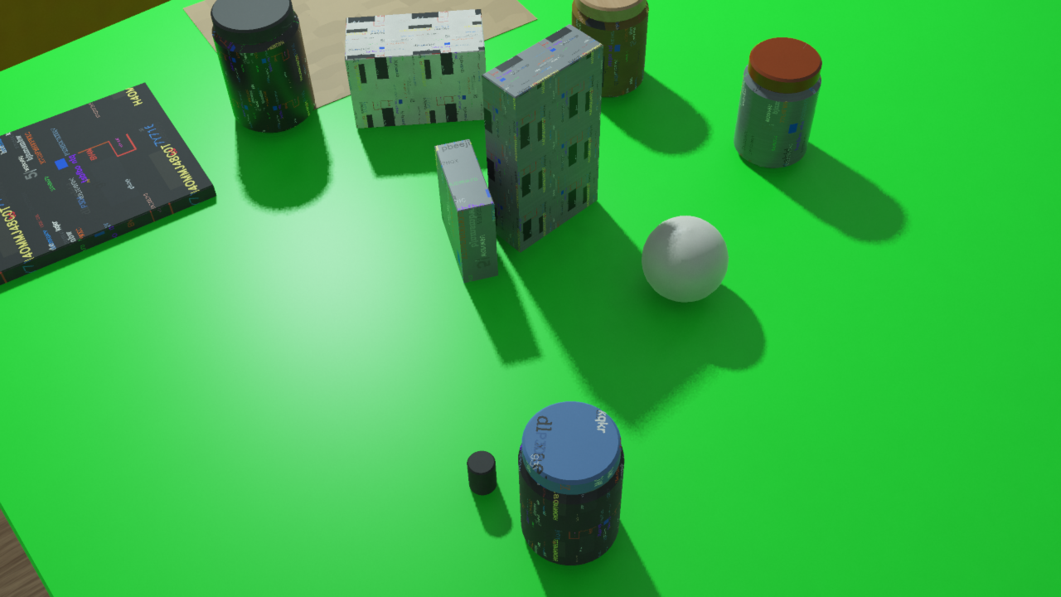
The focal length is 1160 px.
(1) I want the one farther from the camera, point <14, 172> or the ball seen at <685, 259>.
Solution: point <14, 172>
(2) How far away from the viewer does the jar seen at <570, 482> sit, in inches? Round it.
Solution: 27 inches
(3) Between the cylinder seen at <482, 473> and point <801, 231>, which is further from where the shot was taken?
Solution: point <801, 231>
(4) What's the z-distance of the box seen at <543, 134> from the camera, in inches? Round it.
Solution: 35 inches
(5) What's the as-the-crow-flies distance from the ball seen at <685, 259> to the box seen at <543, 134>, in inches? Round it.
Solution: 6 inches
